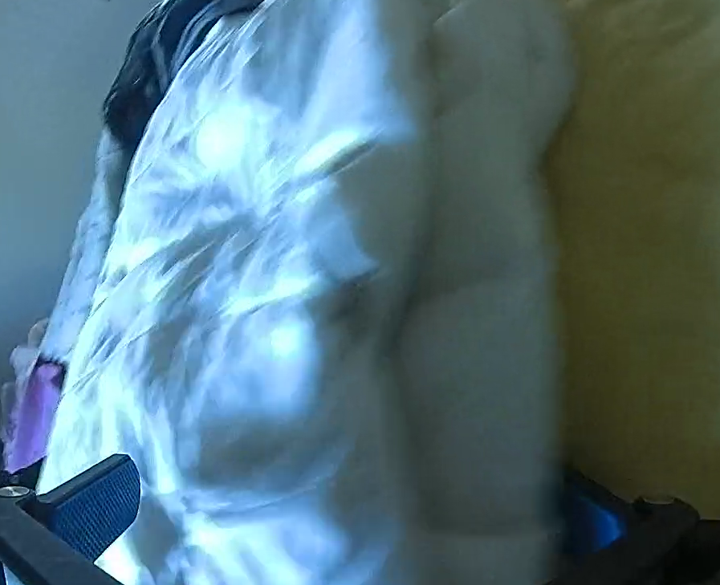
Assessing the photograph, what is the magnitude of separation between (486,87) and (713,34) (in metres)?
0.085

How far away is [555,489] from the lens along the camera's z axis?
0.109 metres

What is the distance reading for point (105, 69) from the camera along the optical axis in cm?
192.1

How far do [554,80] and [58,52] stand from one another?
2164 mm

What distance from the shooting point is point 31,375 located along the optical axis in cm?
104.2

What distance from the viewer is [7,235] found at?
1933 millimetres

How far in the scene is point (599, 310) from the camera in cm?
15.7

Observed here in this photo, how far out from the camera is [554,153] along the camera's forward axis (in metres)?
0.197

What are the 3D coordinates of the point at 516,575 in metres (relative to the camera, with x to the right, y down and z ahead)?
(0.030, 0.052, 0.099)

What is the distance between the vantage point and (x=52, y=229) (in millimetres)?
1999

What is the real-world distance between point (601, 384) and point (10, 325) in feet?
7.689

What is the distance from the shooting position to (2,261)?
1.951 meters

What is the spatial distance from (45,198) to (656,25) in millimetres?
2193

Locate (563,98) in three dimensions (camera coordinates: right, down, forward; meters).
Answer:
(0.067, -0.064, 0.181)

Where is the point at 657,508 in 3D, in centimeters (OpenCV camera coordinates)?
(4.9, 3.4, 8.4)

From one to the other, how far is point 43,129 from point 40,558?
221.9 centimetres

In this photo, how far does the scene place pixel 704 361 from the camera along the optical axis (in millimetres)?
124
